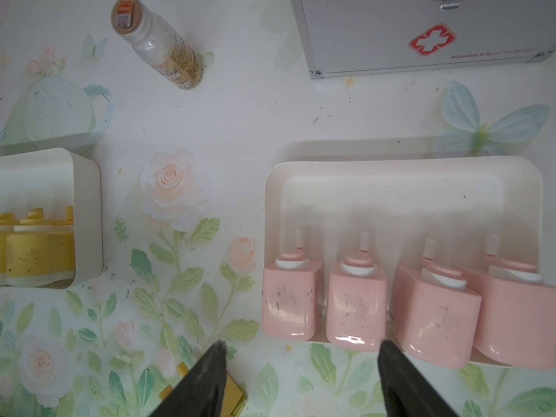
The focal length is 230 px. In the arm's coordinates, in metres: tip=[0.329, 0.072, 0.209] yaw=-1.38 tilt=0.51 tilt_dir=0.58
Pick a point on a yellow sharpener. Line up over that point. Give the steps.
Yellow sharpener: pixel (235, 398)
Going straight down, the gripper lands at: (331, 278)
Error right in the image ≈ -0.127 m
Error up in the image ≈ -0.165 m
Image right, in the arm's axes = (cos(yaw), sin(yaw)) = (cos(-1.38), sin(-1.38)) = (0.190, -0.982)
Image up, in the arm's axes = (-sin(yaw), cos(yaw)) = (0.982, 0.190)
Move = error right × image right + error up × image up = -0.127 × (0.190, -0.982) + (-0.165) × (0.982, 0.190) = (-0.186, 0.093) m
Target = tip + move = (0.329, 0.072) + (-0.186, 0.093) = (0.143, 0.165) m
Distance to move = √((-0.186)² + 0.093²) = 0.208 m
Lined up to begin with (within 0.02 m)? 0.208 ≥ 0.02, so no
